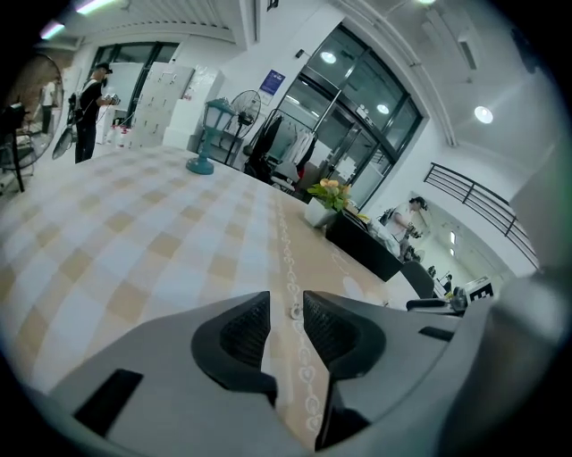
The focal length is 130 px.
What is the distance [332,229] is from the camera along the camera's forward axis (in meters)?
0.36

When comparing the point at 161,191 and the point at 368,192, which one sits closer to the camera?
the point at 161,191

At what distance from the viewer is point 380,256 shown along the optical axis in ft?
1.11

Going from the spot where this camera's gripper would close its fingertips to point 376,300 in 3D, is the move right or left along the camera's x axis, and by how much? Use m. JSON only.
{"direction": "right", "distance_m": 0.199}

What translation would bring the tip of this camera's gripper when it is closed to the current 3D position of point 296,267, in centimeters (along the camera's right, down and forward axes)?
(0.9, 1.2, 10.8)

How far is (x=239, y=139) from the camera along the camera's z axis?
2.25m

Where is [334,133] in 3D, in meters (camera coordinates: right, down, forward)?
(1.176, -2.278, 2.783)

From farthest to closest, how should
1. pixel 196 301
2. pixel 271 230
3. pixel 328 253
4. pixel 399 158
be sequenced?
1. pixel 399 158
2. pixel 328 253
3. pixel 271 230
4. pixel 196 301

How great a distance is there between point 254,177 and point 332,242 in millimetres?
2496

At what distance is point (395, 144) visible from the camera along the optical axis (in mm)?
3128

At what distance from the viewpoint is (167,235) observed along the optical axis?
0.449 feet

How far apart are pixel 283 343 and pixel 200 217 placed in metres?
0.20

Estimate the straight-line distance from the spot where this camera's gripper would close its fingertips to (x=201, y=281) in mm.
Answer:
96

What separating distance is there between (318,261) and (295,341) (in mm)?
165

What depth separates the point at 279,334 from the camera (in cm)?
11.9

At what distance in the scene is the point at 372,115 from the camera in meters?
2.61

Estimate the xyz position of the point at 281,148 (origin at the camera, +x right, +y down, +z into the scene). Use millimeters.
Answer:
(-108, -1772, 2780)

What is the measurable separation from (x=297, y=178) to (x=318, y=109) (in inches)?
71.71

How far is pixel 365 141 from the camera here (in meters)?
2.96

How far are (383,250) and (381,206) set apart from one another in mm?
4610

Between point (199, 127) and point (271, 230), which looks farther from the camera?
point (199, 127)

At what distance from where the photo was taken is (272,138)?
2492 mm

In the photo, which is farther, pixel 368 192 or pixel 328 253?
pixel 368 192

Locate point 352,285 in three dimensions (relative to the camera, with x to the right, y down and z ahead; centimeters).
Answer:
(14.0, 12.2, 25.7)

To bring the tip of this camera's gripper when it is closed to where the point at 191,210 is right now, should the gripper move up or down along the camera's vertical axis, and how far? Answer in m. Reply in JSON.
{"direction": "up", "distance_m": 0.082}

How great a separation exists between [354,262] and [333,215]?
147mm

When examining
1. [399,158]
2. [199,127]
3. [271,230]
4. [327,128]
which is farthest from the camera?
[399,158]
